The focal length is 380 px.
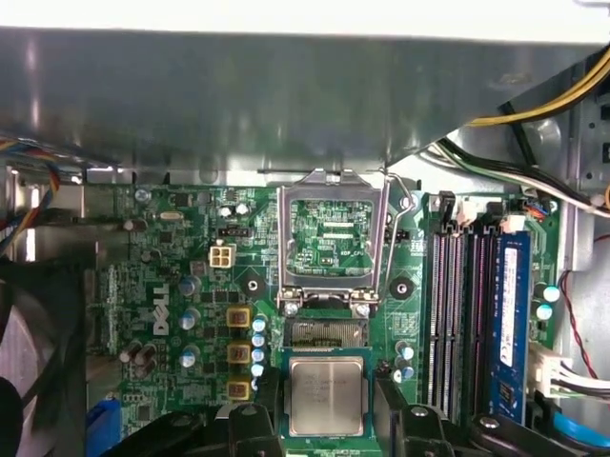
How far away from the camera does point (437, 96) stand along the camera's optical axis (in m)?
0.07

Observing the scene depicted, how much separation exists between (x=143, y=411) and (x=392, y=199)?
167 mm

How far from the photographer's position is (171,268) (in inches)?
7.47

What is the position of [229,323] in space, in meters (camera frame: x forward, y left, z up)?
(0.184, 0.036, -0.044)

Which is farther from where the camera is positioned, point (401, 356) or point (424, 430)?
point (401, 356)

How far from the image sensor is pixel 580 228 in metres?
0.20

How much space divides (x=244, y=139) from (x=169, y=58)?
0.06 meters

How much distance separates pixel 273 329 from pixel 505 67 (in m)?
0.16

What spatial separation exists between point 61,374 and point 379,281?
141mm

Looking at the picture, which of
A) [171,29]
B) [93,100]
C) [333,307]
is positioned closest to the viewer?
[171,29]

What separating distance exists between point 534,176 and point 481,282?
58 millimetres

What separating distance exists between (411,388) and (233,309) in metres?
0.10

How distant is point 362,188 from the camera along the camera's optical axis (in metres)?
0.16

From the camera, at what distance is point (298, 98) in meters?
0.07

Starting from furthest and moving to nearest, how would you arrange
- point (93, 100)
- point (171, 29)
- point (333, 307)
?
point (333, 307), point (93, 100), point (171, 29)

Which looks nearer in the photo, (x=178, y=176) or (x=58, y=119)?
(x=58, y=119)

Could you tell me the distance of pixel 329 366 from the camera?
0.488 ft

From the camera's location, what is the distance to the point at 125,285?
0.19m

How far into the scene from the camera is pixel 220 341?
19.1 centimetres

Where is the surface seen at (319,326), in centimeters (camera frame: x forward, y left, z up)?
(18.9, -0.8, -4.6)

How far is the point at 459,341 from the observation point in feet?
0.62

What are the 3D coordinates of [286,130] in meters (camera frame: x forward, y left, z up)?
(0.104, 0.005, 0.028)

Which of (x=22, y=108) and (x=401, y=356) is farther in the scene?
(x=401, y=356)
